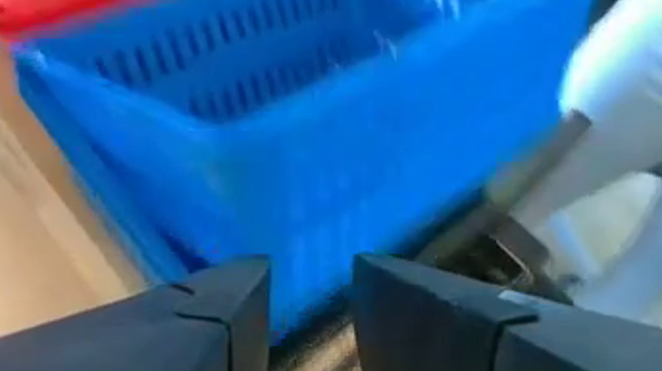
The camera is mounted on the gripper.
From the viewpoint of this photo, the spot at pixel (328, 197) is 0.190 meters away.
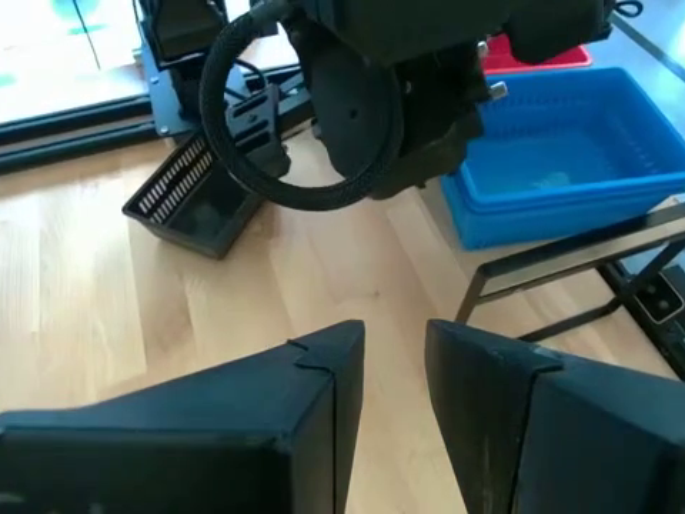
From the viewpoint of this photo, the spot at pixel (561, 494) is 0.050 meters away.
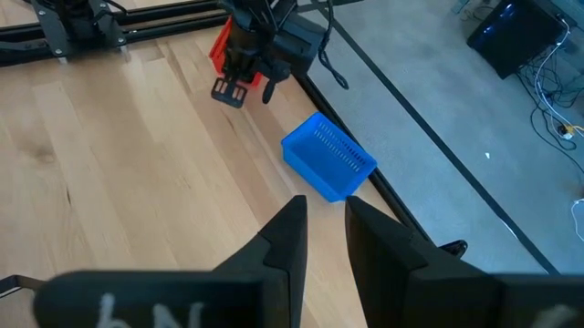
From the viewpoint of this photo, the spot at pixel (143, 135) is 0.533 meters away.
